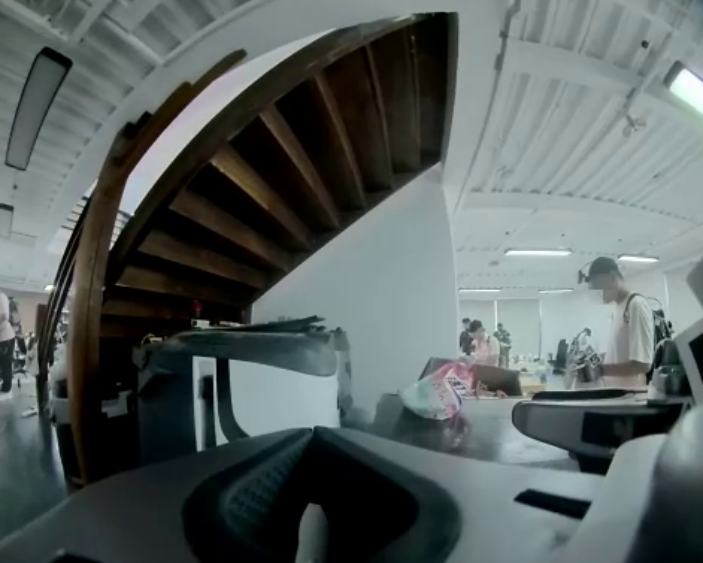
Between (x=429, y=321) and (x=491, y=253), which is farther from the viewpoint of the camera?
(x=491, y=253)

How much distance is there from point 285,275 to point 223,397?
162.3 cm

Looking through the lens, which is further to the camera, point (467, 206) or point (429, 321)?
point (467, 206)

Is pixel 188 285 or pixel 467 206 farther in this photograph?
pixel 467 206

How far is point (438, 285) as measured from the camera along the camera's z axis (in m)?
1.89

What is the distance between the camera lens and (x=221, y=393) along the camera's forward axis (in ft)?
1.66

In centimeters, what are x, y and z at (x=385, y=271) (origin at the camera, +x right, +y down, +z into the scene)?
(29.0, -9.0, 194.8)

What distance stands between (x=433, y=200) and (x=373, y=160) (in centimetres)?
70.0

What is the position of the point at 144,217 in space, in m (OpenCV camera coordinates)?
(-0.973, -0.355, 0.821)

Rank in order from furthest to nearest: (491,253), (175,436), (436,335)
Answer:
1. (491,253)
2. (436,335)
3. (175,436)

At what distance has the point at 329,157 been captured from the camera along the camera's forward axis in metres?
1.39

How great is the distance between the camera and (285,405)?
1.719 ft

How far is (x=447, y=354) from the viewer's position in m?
1.76

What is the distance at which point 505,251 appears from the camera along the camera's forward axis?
369.7 centimetres

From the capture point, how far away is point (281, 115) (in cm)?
100.7

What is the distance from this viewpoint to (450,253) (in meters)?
1.95

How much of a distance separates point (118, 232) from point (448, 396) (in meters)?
1.81

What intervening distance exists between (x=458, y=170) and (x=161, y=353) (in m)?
2.47

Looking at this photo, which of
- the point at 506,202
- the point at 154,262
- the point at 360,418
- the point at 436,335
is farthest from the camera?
the point at 506,202

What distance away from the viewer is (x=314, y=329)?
0.79 metres

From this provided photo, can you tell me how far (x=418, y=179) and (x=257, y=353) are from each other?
6.853ft

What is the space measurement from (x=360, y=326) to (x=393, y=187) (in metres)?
1.26

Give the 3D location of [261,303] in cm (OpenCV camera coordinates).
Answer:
(-86.3, 20.5, 207.5)
